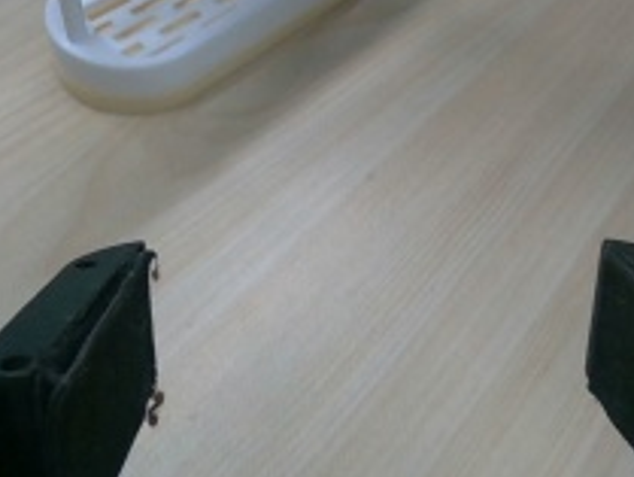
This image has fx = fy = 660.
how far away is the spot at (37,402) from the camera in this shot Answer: 66 mm.
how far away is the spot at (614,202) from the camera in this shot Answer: 260 mm.
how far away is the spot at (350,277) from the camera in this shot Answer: 226 mm.
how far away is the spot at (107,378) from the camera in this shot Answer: 81 mm.
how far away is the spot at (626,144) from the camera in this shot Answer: 280 mm.
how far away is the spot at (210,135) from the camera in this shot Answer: 257 mm.
